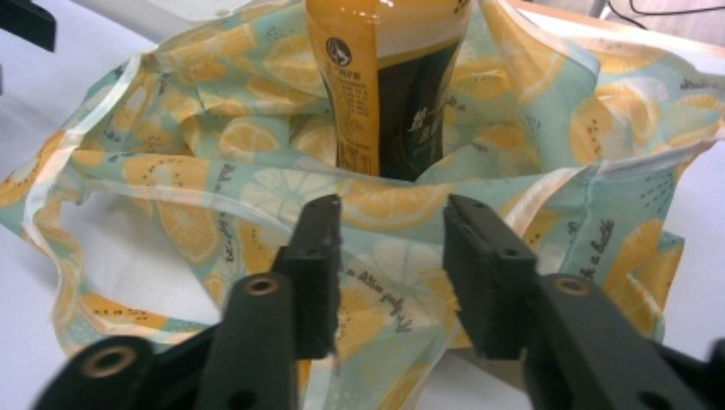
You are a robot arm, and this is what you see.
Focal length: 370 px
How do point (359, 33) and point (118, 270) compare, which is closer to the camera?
Point (359, 33).
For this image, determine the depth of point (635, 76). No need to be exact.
19 centimeters.
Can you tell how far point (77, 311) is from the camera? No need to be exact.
17 centimeters.
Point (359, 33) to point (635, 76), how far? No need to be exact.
16 centimeters.
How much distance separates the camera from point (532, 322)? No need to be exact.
7 centimeters.
